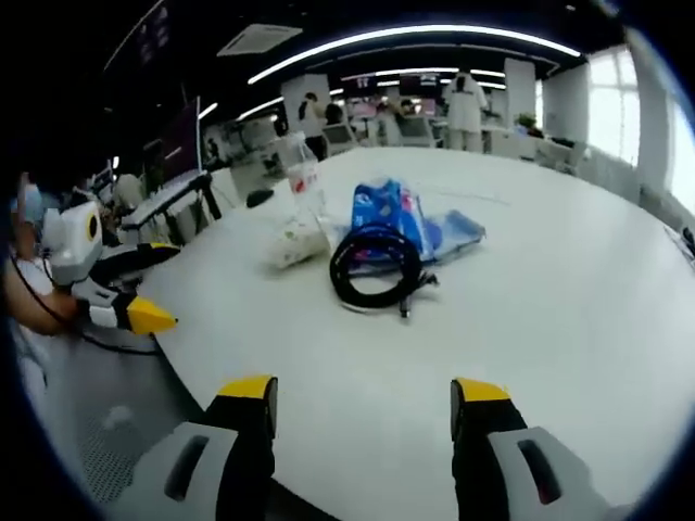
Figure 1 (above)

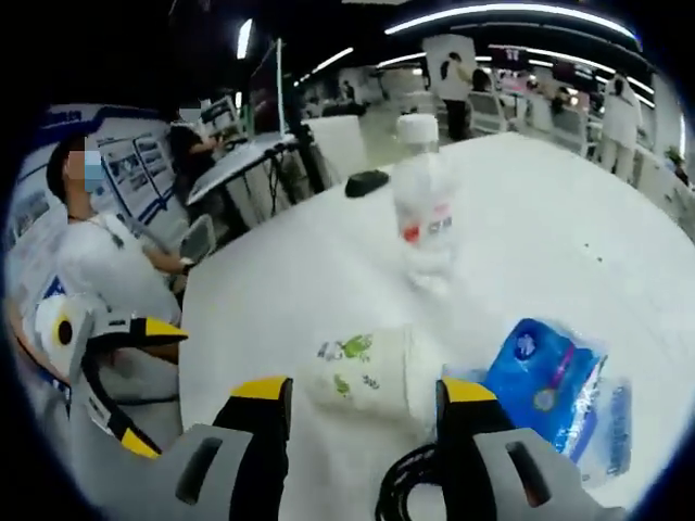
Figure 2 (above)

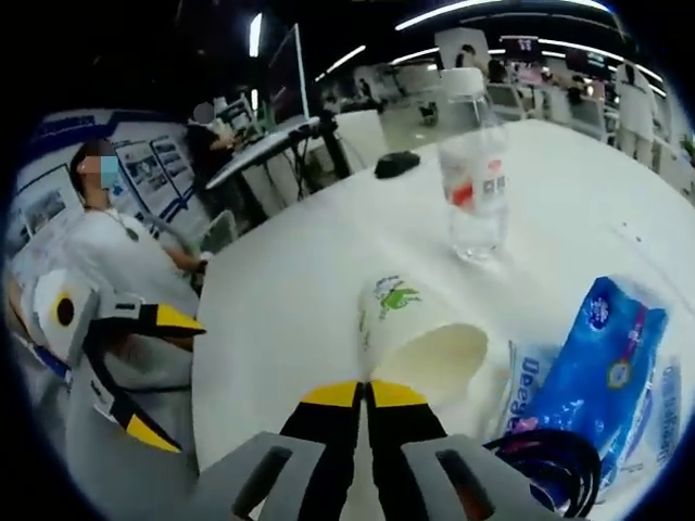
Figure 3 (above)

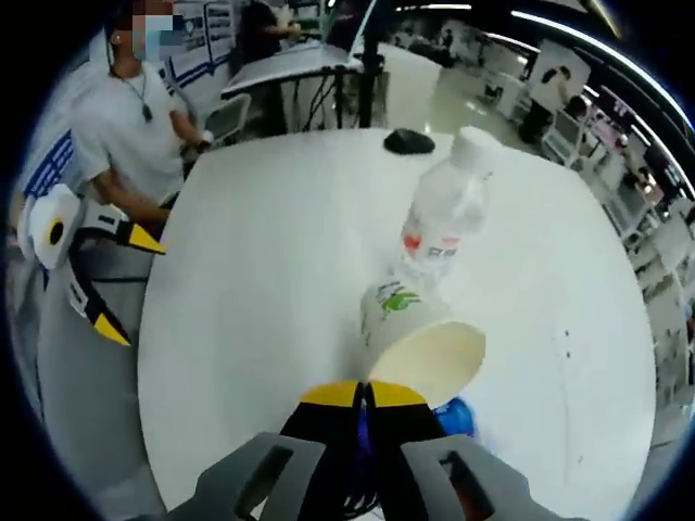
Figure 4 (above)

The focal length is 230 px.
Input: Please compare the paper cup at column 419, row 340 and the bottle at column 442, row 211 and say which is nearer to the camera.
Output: That's the paper cup.
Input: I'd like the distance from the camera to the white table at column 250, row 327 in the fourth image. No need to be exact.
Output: 22 centimetres.
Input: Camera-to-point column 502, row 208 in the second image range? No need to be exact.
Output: About 32 centimetres from the camera.
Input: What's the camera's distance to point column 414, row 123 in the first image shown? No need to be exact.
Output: Maybe 216 centimetres.
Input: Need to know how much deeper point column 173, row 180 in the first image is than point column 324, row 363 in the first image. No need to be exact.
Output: 34 centimetres.
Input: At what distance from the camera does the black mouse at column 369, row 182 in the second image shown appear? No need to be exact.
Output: Somewhere near 44 centimetres.
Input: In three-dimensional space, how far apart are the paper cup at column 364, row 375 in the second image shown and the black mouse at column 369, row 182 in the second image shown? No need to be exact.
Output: About 39 centimetres apart.
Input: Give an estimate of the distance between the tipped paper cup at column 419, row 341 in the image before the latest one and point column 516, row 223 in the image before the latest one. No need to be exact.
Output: My estimate is 23 centimetres.
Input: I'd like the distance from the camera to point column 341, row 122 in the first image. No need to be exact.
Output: Roughly 231 centimetres from the viewpoint.
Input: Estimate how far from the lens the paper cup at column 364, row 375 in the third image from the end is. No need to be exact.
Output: It's 14 centimetres away.
